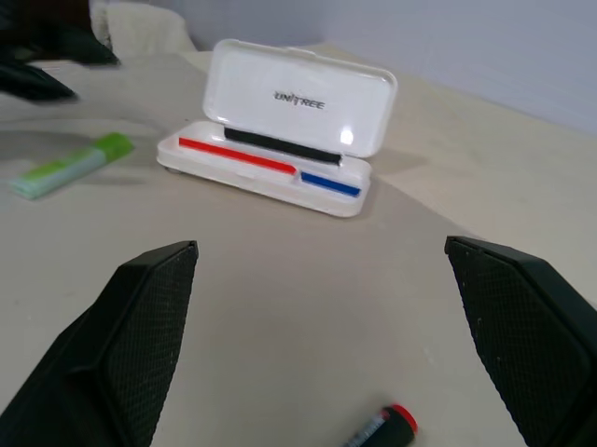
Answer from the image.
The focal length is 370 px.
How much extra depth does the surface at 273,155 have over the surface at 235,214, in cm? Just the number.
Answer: 7.9
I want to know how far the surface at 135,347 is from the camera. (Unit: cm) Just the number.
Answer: 6.4
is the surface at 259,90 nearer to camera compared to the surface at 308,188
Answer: No.
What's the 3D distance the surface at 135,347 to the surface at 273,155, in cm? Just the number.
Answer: 34.0
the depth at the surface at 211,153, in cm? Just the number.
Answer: 36.1
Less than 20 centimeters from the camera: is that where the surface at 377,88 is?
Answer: No.
